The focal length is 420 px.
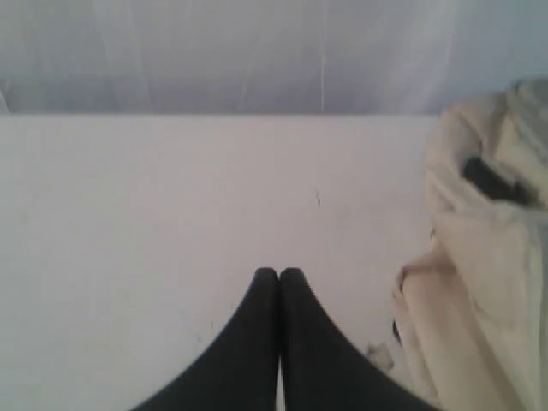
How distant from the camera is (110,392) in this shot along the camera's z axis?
0.251m

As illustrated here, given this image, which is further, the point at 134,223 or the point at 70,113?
the point at 70,113

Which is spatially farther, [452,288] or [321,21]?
[321,21]

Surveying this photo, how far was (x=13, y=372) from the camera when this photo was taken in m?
0.257

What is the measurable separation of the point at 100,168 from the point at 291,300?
0.434 m

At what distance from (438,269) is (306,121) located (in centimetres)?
35.0

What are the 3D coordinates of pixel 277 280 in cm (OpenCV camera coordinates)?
(0.1, 2.4, 10.8)

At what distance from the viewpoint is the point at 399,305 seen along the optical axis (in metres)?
0.305

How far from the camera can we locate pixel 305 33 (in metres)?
0.536

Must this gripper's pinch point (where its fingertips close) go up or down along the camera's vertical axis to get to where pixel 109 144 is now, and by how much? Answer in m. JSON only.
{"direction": "up", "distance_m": 0.084}

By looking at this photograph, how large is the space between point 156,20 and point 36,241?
30.2 cm

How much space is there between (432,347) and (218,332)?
141mm

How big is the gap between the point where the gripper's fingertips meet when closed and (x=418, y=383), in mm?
183

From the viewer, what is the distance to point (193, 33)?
0.532 m

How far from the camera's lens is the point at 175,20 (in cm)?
52.2

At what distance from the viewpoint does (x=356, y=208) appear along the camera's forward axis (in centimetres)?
42.6

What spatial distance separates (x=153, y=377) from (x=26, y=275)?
5.72 inches

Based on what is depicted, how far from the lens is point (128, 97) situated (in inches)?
23.07

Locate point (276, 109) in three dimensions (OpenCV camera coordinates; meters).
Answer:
(0.006, -0.110, 0.599)

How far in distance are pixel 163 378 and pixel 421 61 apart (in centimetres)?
49.0

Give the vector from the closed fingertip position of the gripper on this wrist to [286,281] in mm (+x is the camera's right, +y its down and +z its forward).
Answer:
(2, -8, -13)

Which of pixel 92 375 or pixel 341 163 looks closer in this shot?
pixel 92 375

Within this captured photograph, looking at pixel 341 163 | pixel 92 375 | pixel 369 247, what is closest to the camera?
pixel 92 375

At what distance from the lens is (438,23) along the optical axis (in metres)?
0.526

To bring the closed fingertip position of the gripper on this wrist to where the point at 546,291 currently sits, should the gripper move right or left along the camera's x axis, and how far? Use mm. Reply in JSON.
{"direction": "right", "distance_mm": 116}

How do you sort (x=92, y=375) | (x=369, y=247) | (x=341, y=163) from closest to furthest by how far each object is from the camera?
1. (x=92, y=375)
2. (x=369, y=247)
3. (x=341, y=163)

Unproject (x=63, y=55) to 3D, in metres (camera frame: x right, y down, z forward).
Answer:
(-0.271, -0.170, 0.553)
